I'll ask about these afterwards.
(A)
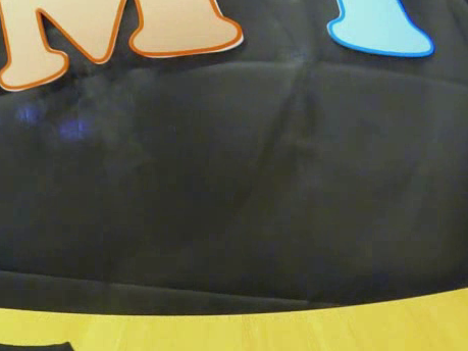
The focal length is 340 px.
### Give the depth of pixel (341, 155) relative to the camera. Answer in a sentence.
The camera is 0.435 meters from pixel (341, 155).

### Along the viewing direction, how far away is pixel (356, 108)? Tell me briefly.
Somewhere near 0.425 meters.

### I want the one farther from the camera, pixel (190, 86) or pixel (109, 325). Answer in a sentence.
Pixel (190, 86) sits farther back.

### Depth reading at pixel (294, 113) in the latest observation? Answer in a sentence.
It's about 0.431 meters away.

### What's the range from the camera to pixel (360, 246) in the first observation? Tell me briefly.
About 0.449 meters from the camera.

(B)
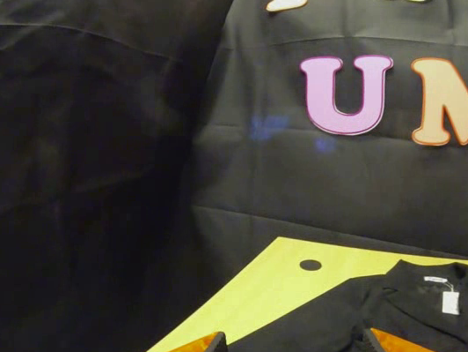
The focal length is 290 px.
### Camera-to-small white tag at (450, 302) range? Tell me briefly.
About 0.308 meters from the camera.

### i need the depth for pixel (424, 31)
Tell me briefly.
0.598 meters or so.

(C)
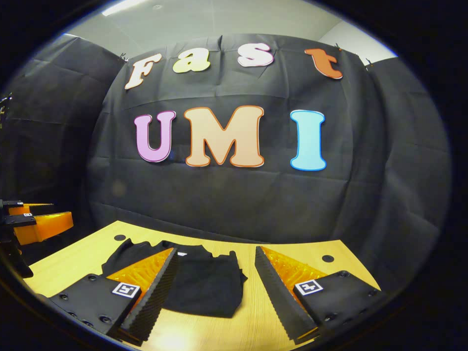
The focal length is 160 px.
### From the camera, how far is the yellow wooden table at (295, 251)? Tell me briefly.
Estimated at 0.508 meters.

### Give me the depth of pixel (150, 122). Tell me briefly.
About 0.745 meters from the camera.

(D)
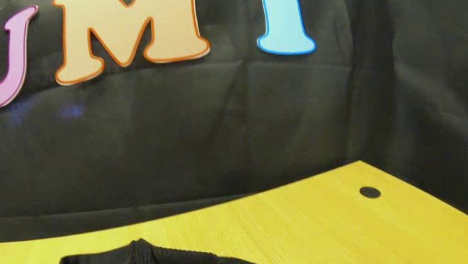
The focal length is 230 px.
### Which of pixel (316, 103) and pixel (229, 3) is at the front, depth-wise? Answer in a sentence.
Pixel (229, 3) is the nearer one.

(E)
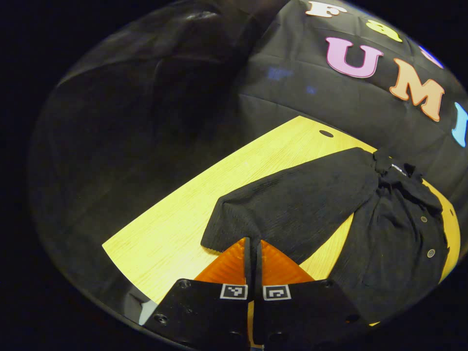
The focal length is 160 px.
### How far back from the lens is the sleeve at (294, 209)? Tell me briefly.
Roughly 0.154 meters.

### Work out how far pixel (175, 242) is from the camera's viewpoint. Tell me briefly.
Maybe 0.116 meters.

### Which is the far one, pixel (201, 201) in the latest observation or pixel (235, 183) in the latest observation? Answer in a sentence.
It would be pixel (235, 183) in the latest observation.

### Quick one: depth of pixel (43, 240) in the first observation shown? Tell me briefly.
Looks like 0.456 meters.

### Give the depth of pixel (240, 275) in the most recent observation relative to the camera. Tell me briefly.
About 0.076 meters.

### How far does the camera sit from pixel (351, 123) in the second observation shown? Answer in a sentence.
That's 0.764 meters.

